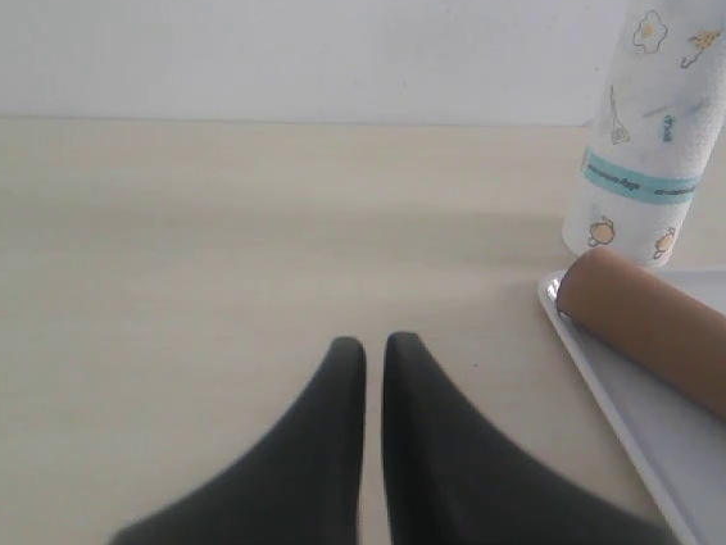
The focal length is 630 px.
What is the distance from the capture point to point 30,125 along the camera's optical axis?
61.6 centimetres

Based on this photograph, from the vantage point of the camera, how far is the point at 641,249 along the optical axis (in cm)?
45.3

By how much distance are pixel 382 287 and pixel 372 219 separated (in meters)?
0.093

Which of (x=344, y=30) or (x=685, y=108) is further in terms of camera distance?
(x=344, y=30)

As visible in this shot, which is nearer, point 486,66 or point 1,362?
point 1,362

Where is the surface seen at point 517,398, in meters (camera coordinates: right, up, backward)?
(0.085, -0.069, -0.351)

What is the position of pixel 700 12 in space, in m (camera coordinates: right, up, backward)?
(0.200, 0.154, -0.367)

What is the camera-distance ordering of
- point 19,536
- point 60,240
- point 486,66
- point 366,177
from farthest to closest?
1. point 486,66
2. point 366,177
3. point 60,240
4. point 19,536

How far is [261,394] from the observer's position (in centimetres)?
34.4

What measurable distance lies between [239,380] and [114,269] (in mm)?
140

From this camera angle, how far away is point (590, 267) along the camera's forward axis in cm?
38.3

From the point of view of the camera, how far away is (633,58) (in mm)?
406

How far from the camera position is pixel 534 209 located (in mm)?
535

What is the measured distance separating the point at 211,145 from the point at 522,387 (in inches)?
15.31

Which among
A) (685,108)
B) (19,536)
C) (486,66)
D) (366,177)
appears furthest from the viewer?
(486,66)

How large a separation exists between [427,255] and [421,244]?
16 mm

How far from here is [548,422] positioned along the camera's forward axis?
0.338m

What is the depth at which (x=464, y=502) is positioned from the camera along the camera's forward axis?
6.4 centimetres

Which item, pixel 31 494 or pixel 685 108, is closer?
pixel 31 494

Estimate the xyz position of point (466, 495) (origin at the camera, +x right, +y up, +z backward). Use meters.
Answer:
(0.011, -0.023, -0.066)

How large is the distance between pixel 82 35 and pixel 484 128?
41.0cm

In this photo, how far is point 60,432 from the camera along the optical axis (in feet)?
1.045

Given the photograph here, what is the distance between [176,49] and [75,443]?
16.50 inches
